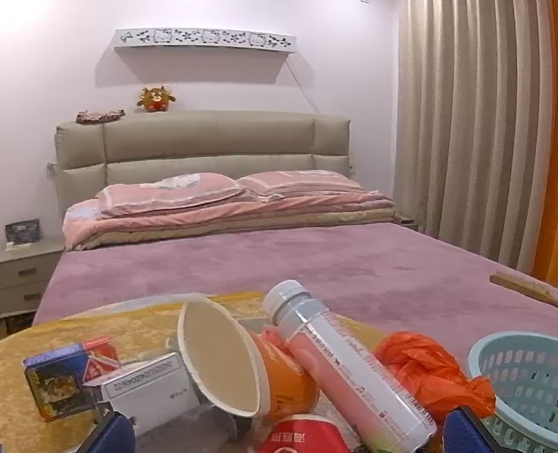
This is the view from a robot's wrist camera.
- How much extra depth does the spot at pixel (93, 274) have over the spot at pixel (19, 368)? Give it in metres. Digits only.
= 0.88
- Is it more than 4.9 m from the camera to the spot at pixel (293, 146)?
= No
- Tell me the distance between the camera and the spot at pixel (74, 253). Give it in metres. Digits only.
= 1.48
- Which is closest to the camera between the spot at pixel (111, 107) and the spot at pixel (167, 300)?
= spot at pixel (167, 300)
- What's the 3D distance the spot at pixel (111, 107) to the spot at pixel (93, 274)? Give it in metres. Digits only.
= 1.41
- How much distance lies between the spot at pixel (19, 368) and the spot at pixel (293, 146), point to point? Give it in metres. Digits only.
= 2.31
